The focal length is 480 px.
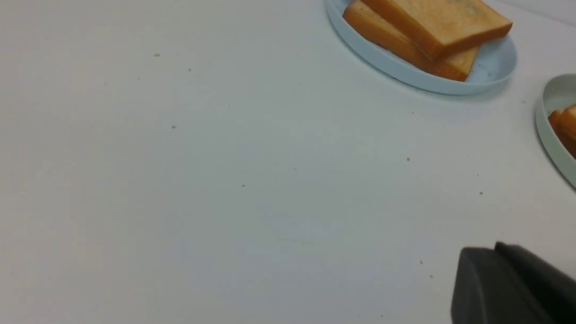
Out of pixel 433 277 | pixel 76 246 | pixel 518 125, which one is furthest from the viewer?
pixel 518 125

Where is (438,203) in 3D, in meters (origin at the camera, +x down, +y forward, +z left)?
(0.028, 0.315, -0.101)

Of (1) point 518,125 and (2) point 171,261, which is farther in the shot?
(1) point 518,125

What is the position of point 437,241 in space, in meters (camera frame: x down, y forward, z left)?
(0.049, 0.291, -0.092)

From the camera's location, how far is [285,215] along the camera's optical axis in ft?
0.886

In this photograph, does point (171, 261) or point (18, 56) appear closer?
point (171, 261)

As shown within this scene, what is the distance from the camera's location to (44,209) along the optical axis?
23.1 cm

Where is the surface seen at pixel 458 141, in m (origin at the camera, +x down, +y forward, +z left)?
(-0.016, 0.368, -0.133)

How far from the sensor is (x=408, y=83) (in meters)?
0.389

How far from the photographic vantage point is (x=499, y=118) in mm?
405

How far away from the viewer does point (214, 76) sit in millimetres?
335

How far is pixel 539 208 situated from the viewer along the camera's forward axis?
0.340 meters

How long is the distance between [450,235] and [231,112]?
16.2 cm

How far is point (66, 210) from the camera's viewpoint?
0.234m

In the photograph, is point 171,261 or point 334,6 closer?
point 171,261

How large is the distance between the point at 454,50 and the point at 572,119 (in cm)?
10.6

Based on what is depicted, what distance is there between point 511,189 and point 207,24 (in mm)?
262

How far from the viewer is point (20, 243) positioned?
0.708 feet

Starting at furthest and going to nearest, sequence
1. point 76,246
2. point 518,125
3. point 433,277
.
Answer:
1. point 518,125
2. point 433,277
3. point 76,246

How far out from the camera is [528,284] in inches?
3.74

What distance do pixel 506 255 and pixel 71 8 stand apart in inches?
13.02

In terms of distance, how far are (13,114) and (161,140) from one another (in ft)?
0.250

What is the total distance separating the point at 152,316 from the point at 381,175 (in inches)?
6.76
